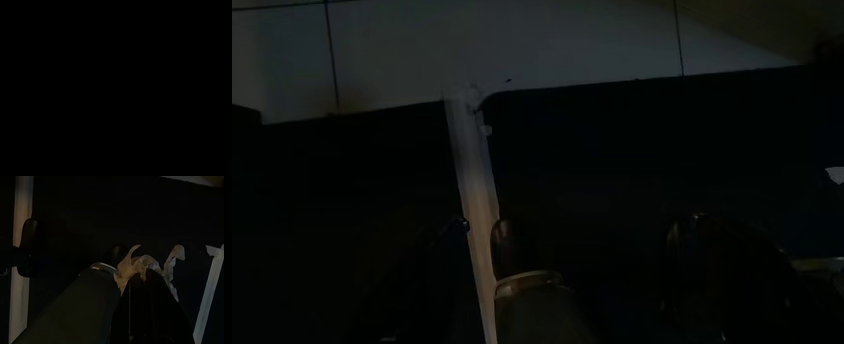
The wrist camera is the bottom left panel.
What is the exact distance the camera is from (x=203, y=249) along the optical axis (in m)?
0.59

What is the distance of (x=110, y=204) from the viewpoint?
23.69 inches

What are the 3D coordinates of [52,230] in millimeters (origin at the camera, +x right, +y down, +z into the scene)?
(-195, -97, 640)

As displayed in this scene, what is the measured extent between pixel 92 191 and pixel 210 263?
1.449 ft

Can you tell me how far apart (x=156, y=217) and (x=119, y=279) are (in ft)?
1.68

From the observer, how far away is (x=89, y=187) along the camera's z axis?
0.60 metres

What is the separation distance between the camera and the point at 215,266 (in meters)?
0.59

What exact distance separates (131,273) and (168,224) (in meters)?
0.52

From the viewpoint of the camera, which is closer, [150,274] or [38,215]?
[150,274]

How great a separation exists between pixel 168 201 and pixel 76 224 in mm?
303

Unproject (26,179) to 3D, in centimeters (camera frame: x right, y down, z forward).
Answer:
(-27.4, -25.9, 61.8)

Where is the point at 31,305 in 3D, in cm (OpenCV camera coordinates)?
(-28.2, 15.9, 70.7)

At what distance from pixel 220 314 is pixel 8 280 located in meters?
0.74

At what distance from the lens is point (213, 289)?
0.61m

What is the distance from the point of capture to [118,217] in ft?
1.99

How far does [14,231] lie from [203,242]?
62.1cm

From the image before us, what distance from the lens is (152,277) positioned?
93 millimetres

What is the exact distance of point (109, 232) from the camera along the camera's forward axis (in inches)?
24.35

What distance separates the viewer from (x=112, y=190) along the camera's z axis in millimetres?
594

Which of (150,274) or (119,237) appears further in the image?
(119,237)
